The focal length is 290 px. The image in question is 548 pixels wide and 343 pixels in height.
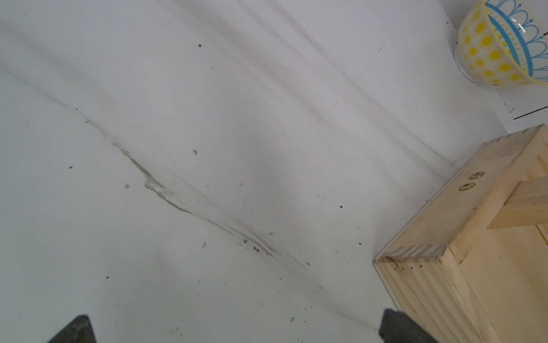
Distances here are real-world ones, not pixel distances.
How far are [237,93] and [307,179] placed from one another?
79mm

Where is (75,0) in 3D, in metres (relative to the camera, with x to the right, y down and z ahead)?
(-0.128, -0.104, 0.168)

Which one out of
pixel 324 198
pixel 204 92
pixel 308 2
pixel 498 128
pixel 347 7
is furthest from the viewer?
pixel 498 128

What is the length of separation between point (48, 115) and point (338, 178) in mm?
201

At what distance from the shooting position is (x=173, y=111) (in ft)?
0.605

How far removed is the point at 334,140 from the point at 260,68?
0.267ft

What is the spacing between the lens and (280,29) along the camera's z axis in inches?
10.01

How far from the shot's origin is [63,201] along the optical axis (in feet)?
0.458

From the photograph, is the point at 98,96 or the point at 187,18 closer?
the point at 98,96

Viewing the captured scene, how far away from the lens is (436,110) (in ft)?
1.117

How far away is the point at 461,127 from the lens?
0.357m

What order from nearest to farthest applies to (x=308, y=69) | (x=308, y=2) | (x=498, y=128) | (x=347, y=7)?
1. (x=308, y=69)
2. (x=308, y=2)
3. (x=347, y=7)
4. (x=498, y=128)

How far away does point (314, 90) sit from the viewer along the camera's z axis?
0.834 feet

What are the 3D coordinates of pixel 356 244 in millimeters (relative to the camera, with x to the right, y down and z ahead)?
(59, 50, 232)

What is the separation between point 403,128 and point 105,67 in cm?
26.2

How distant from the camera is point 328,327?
20.3cm

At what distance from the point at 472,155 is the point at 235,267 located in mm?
294

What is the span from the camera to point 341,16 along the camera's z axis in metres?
0.303

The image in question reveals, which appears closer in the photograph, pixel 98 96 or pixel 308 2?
pixel 98 96

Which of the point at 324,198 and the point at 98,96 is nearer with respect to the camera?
the point at 98,96

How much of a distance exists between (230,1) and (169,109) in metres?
0.112

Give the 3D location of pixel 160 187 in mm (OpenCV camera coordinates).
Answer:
(-69, 9, 168)

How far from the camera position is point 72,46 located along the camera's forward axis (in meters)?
0.160
